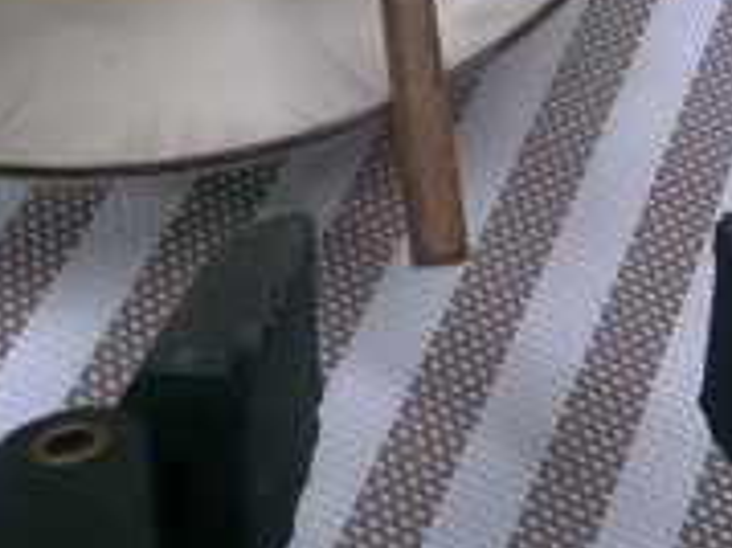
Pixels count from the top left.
From the lens, the surface at x=476, y=263 is about 5.6 inches away.
From the lens, the surface at x=325, y=353 is about 5.4 inches away.
From the lens, the surface at x=537, y=398 is about 5.3 inches away.
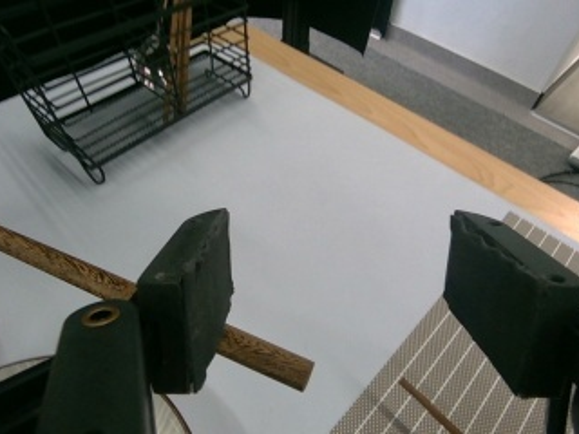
From the lens, the surface at x=560, y=245 is about 13.5 inches away.
From the lens, the surface at x=332, y=411 is about 9.9 inches away.
From the lens, the surface at x=339, y=136 is about 16.7 inches away.
